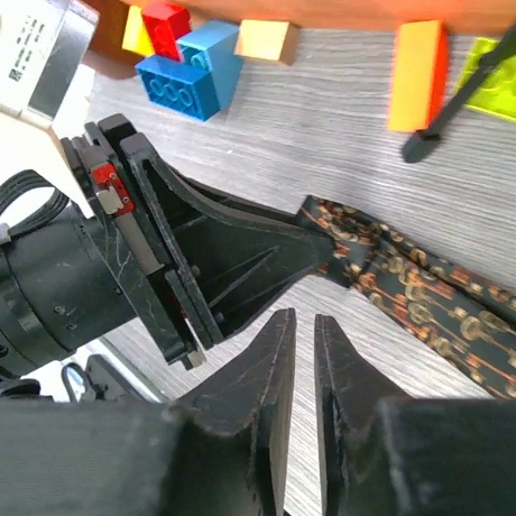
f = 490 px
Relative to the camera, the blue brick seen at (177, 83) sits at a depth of 36 centimeters.
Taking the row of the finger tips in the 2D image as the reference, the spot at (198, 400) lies below it.
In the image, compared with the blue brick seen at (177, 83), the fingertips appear lower.
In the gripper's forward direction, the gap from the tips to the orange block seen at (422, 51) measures 16 centimeters.
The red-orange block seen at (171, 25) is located 29 centimeters from the end effector's fingertips.
